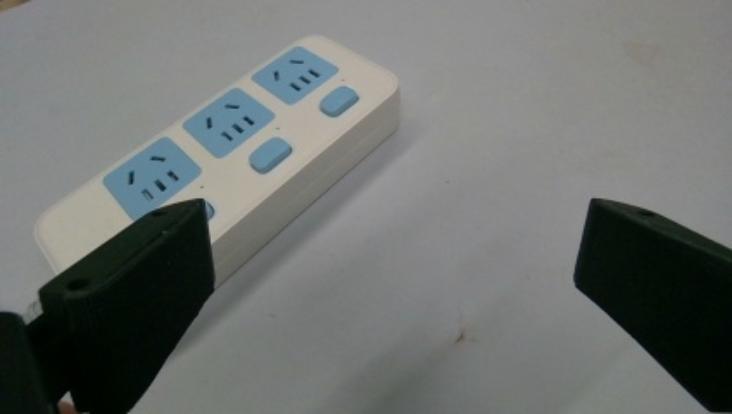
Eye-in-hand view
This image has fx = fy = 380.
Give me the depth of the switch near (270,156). 16.0 centimetres
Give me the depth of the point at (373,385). 13.9 centimetres
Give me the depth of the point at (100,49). 26.8 centimetres
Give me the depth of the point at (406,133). 20.1 centimetres
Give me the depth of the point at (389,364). 14.3 centimetres
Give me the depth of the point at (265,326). 15.4 centimetres
